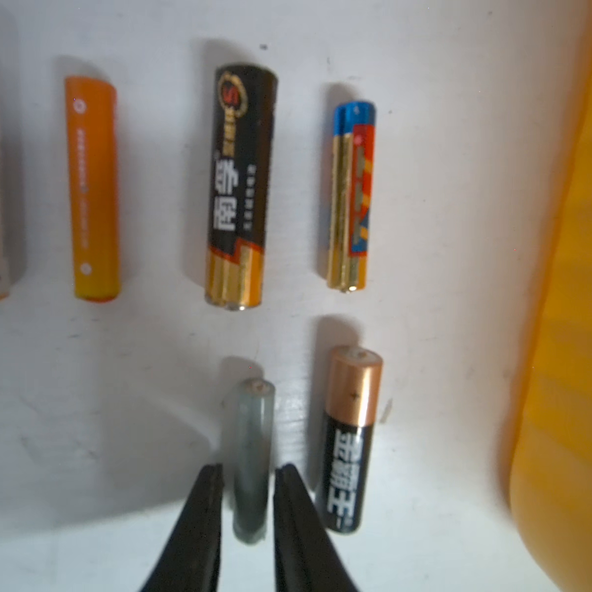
**Question:** Set the gripper width for the black-and-copper battery at (243,114): how wide is it in centimeters?
**Answer:** approx. 1.2 cm

**Question:** If I'm looking through this camera, how far away is the black-and-copper battery at (243,114) in centimeters?
**Answer:** approx. 6.8 cm

**Question:** What is the distance between the camera and the slim grey battery at (253,391) in centimeters?
**Answer:** approx. 8.9 cm

